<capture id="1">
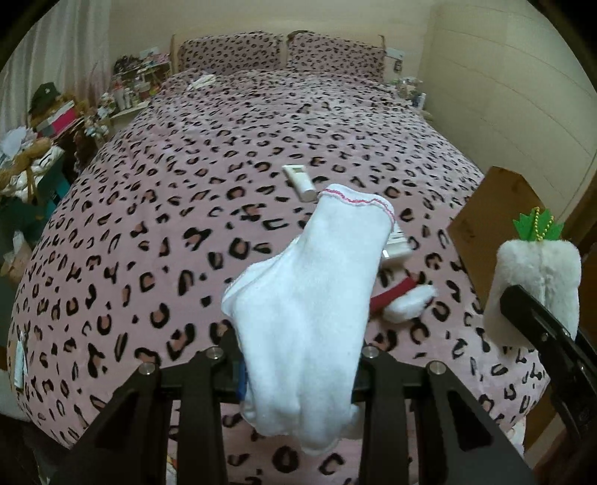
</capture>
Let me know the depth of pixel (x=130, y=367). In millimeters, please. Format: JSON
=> {"result_mm": 219}
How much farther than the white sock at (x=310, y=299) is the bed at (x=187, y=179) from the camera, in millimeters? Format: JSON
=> {"result_mm": 337}
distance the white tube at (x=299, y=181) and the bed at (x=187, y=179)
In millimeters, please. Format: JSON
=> {"result_mm": 229}
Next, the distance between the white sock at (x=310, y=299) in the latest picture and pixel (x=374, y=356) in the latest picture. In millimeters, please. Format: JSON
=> {"result_mm": 33}
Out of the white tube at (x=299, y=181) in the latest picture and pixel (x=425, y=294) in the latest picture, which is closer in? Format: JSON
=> {"result": "pixel (x=425, y=294) in the latest picture"}
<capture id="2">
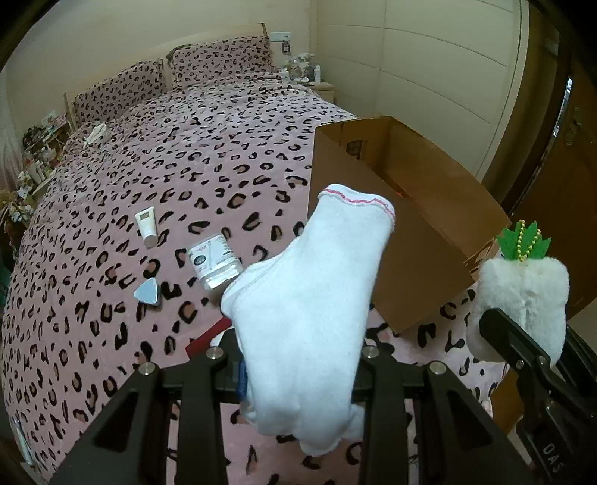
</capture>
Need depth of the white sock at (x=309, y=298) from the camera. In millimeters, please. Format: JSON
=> {"result_mm": 80}
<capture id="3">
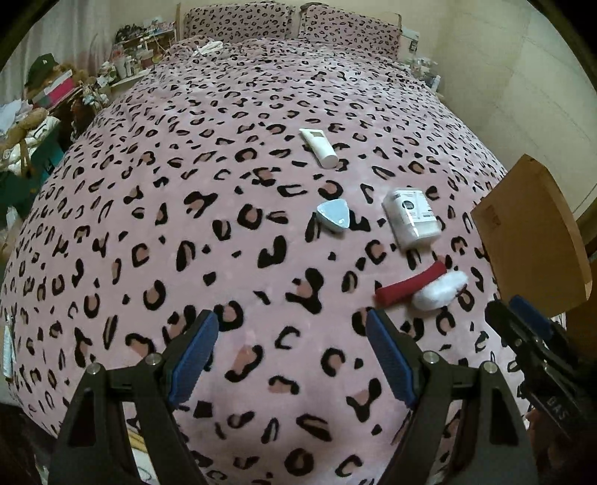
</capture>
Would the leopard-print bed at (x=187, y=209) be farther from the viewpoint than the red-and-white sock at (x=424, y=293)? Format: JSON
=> {"result": true}
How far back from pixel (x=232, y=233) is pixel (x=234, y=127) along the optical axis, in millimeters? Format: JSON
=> {"result_mm": 111}
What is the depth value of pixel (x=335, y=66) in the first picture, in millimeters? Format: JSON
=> {"result_mm": 1211}
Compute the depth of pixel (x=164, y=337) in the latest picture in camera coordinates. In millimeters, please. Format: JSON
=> {"result_mm": 207}
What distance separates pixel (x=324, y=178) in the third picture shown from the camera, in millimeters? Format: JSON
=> {"result_mm": 316}
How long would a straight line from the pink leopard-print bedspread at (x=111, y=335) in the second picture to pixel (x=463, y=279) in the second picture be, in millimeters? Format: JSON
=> {"result_mm": 447}
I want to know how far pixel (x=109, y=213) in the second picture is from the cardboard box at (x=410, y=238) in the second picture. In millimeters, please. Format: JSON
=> {"result_mm": 578}
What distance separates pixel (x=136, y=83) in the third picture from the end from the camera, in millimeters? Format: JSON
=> {"result_mm": 1043}
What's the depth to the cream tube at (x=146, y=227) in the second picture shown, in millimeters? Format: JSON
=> {"result_mm": 350}
